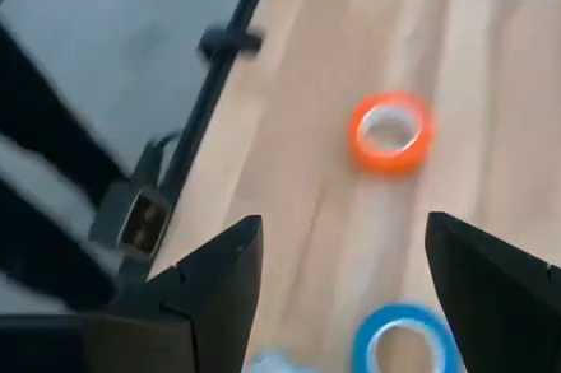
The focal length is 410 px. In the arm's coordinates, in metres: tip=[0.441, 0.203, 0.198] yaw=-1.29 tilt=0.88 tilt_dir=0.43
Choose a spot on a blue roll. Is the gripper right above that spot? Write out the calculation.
Blue roll: pixel (406, 348)
Where the gripper would land: (367, 321)
Offset right in the picture: about 0.023 m
Offset up in the picture: about -0.013 m
Picture right, in the arm's axes = (cos(yaw), sin(yaw)) = (cos(-1.29), sin(-1.29)) = (0.277, -0.961)
Picture up, in the arm's axes = (-sin(yaw), cos(yaw)) = (0.961, 0.277)
Move = offset right * picture right + offset up * picture up = 0.023 * (0.277, -0.961) + (-0.013) * (0.961, 0.277) = (-0.006, -0.026) m
Target = tip + move = (0.441, 0.203) + (-0.006, -0.026) = (0.435, 0.177) m
Distance to move = sqrt((-0.006)^2 + (-0.026)^2) = 0.027 m
Lined up (within 0.02 m)? 0.027 >= 0.02, so no
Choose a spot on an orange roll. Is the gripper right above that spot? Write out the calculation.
Orange roll: pixel (390, 130)
Where the gripper would land: (367, 321)
Offset right in the picture: about 0.027 m
Offset up in the picture: about 0.136 m
Picture right, in the arm's axes = (cos(yaw), sin(yaw)) = (cos(-1.29), sin(-1.29)) = (0.277, -0.961)
Picture up, in the arm's axes = (-sin(yaw), cos(yaw)) = (0.961, 0.277)
Move = offset right * picture right + offset up * picture up = 0.027 * (0.277, -0.961) + 0.136 * (0.961, 0.277) = (0.138, 0.012) m
Target = tip + move = (0.441, 0.203) + (0.138, 0.012) = (0.579, 0.215) m
Distance to move = sqrt(0.138^2 + 0.012^2) = 0.139 m
Lined up (within 0.02 m)? 0.139 >= 0.02, so no
